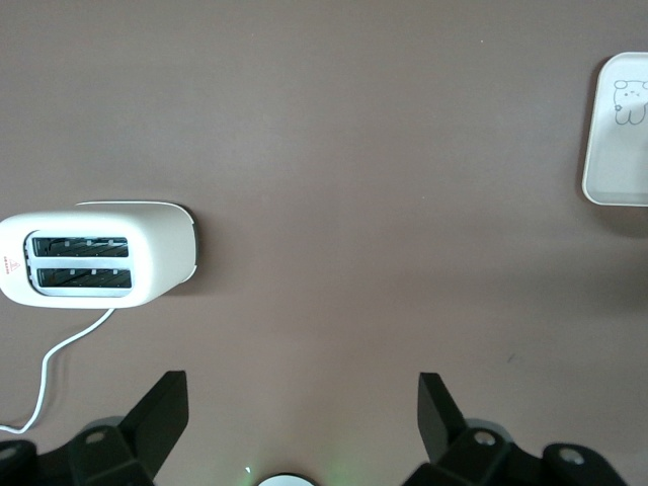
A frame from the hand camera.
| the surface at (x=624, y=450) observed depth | 69cm |
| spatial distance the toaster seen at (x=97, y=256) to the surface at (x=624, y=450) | 92cm |
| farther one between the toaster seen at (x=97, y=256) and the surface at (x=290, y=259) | The surface at (x=290, y=259) |
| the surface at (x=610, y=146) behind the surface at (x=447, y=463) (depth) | 50cm |
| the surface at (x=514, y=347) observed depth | 66cm |
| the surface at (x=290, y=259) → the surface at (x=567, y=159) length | 46cm |
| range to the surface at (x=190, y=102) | 62cm |
